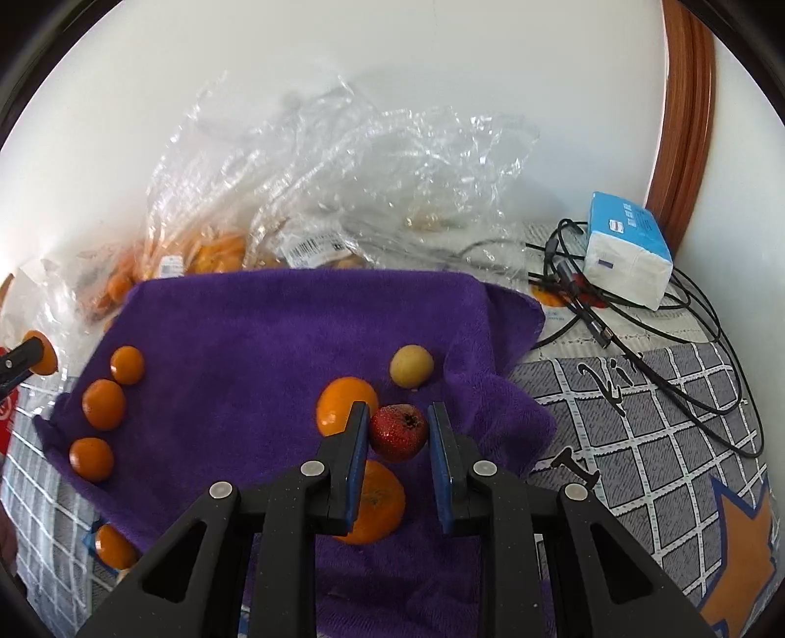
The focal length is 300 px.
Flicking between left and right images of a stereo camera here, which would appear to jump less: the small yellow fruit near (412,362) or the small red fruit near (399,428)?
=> the small yellow fruit
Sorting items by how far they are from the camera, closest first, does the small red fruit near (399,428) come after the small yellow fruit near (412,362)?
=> no
